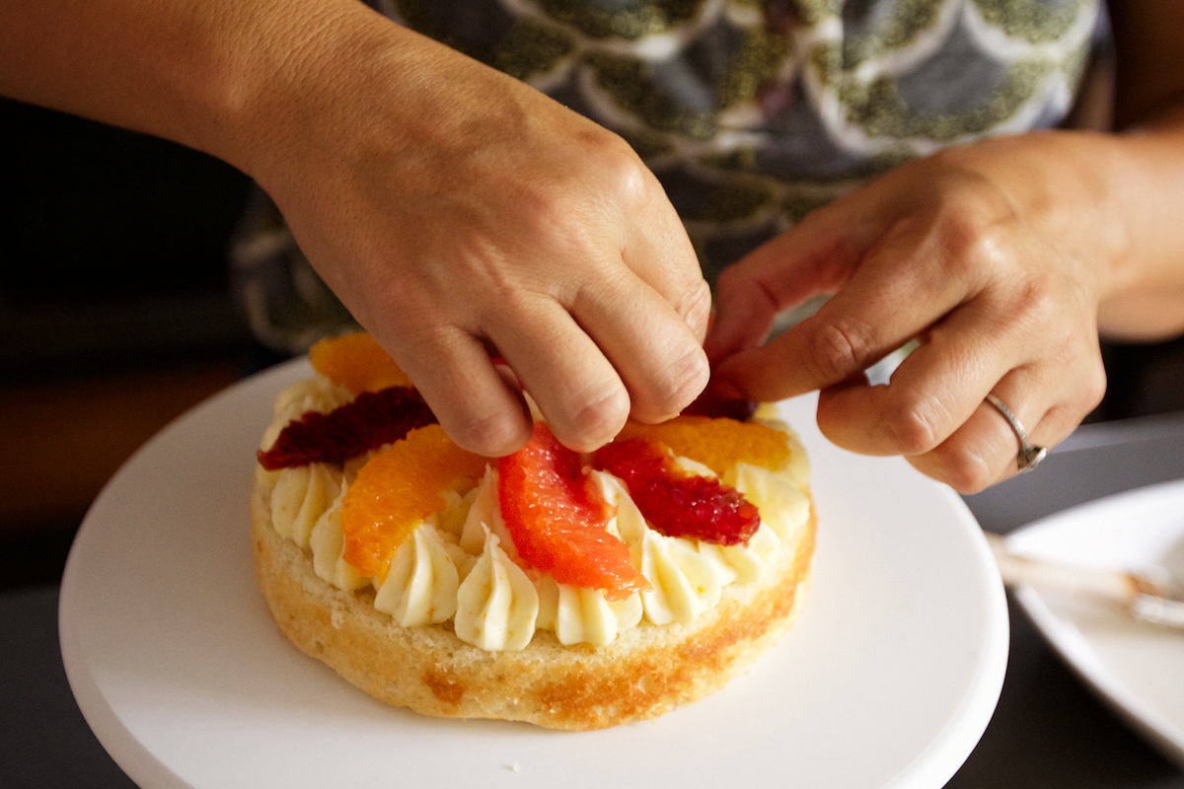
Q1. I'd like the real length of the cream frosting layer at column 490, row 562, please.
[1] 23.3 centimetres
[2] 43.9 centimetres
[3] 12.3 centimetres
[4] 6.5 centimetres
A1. [3]

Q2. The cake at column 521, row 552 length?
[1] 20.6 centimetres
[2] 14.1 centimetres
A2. [2]

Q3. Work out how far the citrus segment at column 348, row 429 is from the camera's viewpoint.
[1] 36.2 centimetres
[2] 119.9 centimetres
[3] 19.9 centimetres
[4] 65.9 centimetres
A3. [1]

